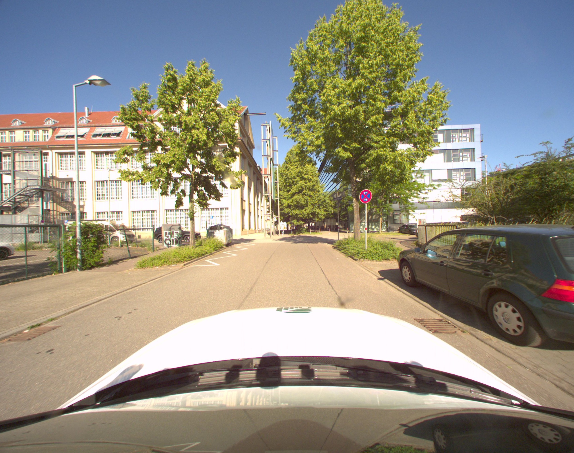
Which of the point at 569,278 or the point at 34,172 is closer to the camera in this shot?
the point at 569,278

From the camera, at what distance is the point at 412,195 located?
28.9m

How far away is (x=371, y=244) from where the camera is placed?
9.92 metres

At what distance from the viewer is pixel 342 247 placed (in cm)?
1203

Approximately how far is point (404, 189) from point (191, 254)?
27.9 m

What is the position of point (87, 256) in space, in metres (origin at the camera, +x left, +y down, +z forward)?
(8.05, 1.20, 8.50)

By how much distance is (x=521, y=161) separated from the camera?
15553 millimetres

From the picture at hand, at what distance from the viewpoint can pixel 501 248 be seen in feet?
9.70

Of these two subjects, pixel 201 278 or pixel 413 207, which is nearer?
pixel 201 278

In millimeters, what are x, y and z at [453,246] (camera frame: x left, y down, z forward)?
(-2814, 370, 3728)

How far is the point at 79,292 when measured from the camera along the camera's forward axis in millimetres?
5522

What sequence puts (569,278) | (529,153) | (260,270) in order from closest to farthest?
(569,278) < (260,270) < (529,153)

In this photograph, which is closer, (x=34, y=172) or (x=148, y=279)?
(x=148, y=279)

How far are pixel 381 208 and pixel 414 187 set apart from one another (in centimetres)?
499

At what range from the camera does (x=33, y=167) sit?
31.3 metres

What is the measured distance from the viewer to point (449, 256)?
3.82 meters

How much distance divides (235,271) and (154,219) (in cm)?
3558

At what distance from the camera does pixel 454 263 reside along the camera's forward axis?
3.62 metres

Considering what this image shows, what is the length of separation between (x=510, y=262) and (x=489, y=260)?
221mm

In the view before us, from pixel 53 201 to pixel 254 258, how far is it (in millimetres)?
45873

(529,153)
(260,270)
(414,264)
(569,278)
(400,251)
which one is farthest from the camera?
(529,153)

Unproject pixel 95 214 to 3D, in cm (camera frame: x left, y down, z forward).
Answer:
(3299, -177, 3628)

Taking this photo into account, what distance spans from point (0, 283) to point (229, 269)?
7.06 meters
